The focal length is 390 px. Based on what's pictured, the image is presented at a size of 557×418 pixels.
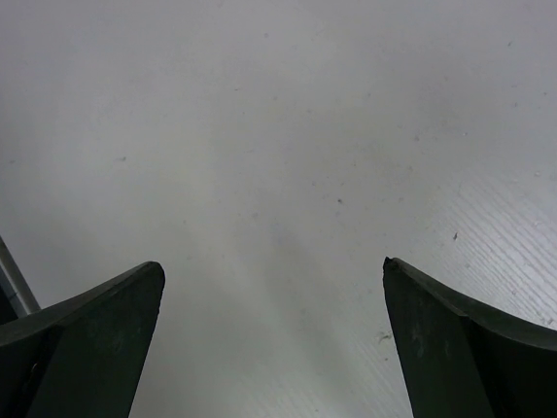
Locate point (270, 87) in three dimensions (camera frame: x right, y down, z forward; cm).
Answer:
(-0.5, -8.6, 27.3)

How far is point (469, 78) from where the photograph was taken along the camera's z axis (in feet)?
0.80

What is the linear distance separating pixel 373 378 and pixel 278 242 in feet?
0.33

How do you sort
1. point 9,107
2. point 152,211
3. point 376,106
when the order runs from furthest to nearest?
point 9,107, point 152,211, point 376,106

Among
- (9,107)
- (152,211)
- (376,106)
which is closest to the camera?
(376,106)

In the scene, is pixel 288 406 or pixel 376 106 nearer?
pixel 288 406

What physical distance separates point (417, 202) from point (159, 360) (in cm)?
19.6

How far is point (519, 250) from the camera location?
0.717 ft

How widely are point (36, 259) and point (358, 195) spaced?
240 mm

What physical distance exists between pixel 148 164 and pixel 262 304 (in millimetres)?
132

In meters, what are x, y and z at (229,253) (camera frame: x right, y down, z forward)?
(-0.032, 0.029, 0.256)

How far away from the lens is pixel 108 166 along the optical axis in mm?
289

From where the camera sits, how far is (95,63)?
0.31 meters

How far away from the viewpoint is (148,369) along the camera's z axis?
0.25 m

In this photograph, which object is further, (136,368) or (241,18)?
(241,18)

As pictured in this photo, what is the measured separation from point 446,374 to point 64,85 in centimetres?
33.9

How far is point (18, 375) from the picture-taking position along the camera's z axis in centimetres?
7.0

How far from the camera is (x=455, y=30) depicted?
0.25 metres

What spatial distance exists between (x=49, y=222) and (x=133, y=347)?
0.21 m

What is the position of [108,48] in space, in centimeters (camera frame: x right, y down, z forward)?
(-13.6, -12.9, 31.0)

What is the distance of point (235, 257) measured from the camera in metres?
0.26

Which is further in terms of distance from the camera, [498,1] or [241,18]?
[241,18]

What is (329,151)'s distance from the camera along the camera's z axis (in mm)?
254
